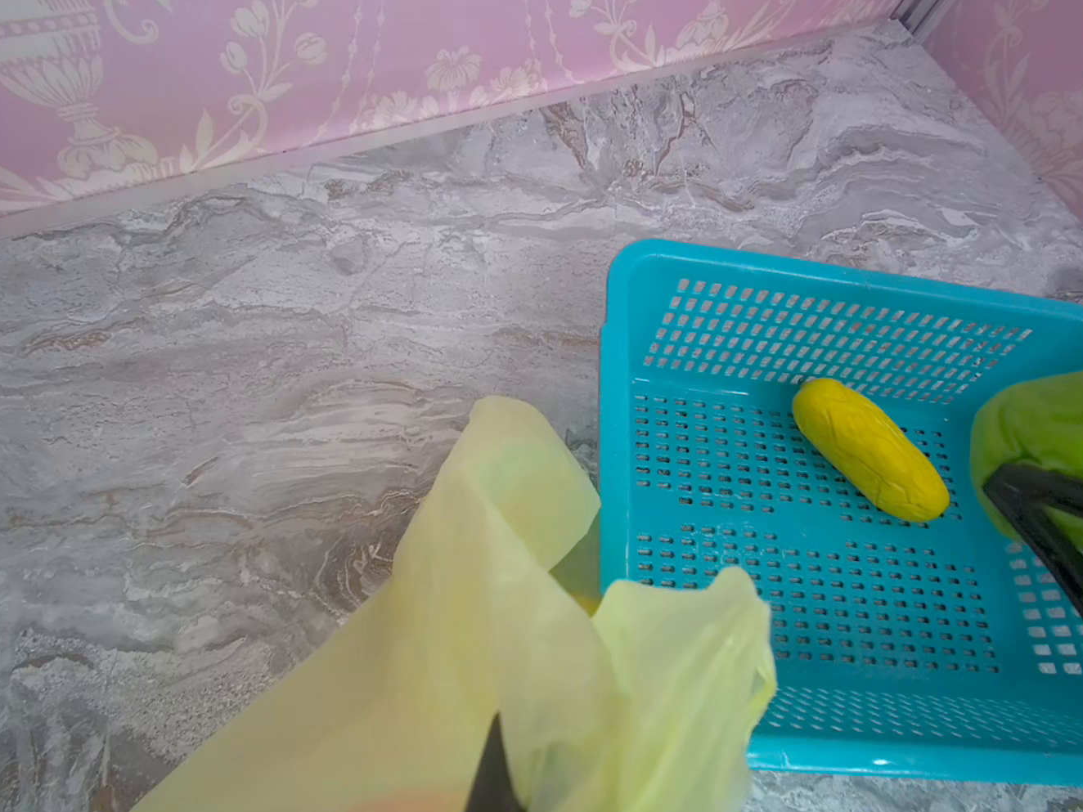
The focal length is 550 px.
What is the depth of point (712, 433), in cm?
41.1
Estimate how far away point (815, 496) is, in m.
0.404
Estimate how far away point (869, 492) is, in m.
0.392
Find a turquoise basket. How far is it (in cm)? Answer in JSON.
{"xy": [943, 667], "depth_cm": 37.1}
